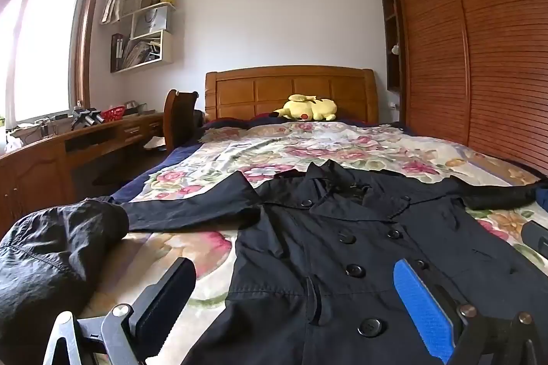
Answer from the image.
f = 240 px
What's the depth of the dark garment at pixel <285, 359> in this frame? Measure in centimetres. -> 16.1 centimetres
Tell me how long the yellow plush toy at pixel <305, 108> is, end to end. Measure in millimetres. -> 367 millimetres
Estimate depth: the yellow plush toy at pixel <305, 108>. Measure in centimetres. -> 157.2 centimetres
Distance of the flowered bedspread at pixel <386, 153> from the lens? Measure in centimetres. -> 92.8 centimetres
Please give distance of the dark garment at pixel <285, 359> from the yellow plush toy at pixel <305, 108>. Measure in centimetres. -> 159.0 centimetres
